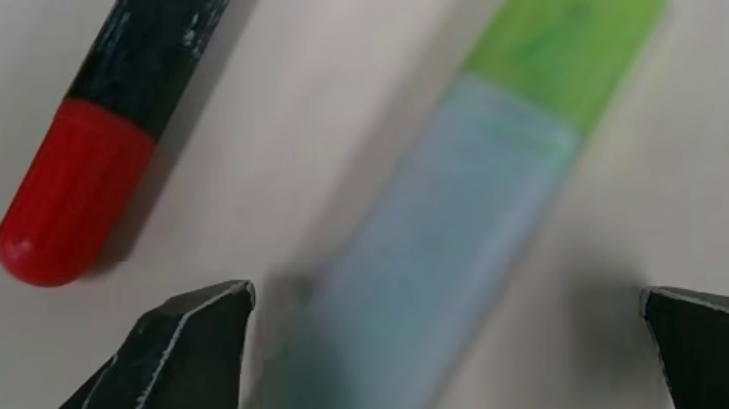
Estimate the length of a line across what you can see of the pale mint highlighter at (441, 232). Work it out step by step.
Actual span ≈ 2.3 cm
Opposite edges: (383, 196), (504, 271)
Apparent span = √((504 − 383)² + (271 − 196)²) = 142 px
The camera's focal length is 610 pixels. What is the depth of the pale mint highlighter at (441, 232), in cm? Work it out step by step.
Depth = focal length × actual span / apparent span = 610 × 2.3 / 142 = 9.9 cm
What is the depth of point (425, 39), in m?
0.115
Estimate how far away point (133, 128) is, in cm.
10.3
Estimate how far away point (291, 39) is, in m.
0.117
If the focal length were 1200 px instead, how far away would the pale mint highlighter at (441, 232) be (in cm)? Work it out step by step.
Depth = focal length × actual span / apparent span = 1200 × 2.3 / 142 = 19.4 cm
